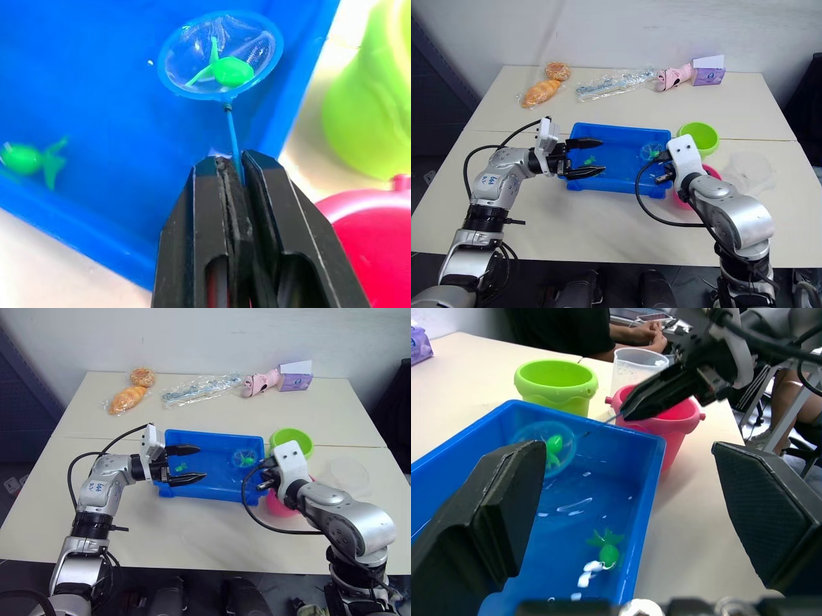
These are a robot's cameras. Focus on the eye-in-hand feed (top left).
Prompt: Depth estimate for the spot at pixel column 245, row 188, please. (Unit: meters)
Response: It's 0.075 meters away.

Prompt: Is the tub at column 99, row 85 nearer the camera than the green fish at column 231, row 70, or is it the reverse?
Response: The green fish is closer.

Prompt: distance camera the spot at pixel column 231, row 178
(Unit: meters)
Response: 0.076 meters or so.

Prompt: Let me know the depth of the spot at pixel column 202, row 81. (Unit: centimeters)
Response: Maybe 16.2 centimeters.

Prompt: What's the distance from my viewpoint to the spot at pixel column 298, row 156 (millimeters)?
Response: It's roughly 202 millimeters from the lens.

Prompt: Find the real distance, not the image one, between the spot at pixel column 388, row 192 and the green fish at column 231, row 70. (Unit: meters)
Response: Just about 0.099 meters.

